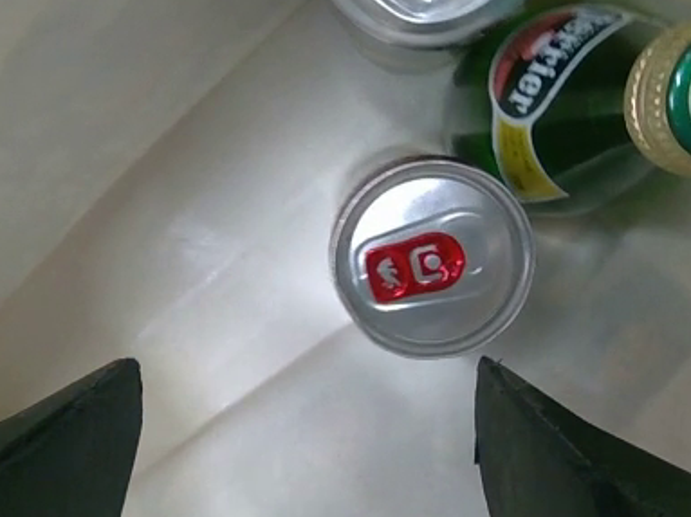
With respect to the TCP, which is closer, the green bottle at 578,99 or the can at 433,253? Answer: the can
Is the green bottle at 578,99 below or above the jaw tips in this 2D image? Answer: above
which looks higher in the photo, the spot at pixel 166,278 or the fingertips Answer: the spot at pixel 166,278
